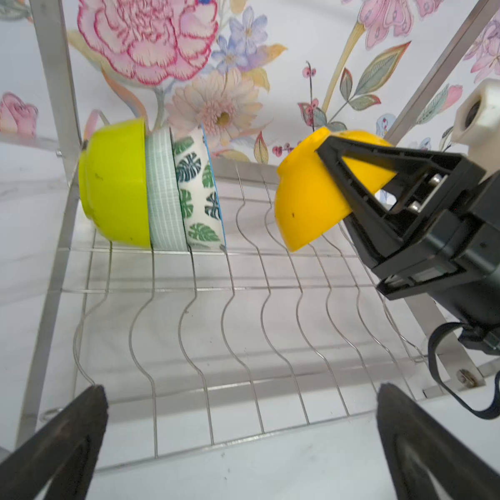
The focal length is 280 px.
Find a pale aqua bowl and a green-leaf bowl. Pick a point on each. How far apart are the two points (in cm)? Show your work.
Pale aqua bowl: at (164, 190), depth ≈ 22.4 cm
Green-leaf bowl: at (199, 190), depth ≈ 23.0 cm
Offset across the image ≈ 2.7 cm
Depth offset = 23.0 - 22.4 = 0.6 cm
Distance = √(offset across the image² + depth offset²) = √(2.7² + 0.6²) = 2.8 cm
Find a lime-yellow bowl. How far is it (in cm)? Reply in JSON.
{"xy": [114, 186], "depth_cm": 21.5}
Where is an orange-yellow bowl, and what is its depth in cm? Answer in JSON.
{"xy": [310, 194], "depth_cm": 19.7}
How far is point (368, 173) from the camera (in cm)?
18.7
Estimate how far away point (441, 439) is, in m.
0.069
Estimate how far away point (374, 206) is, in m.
0.165
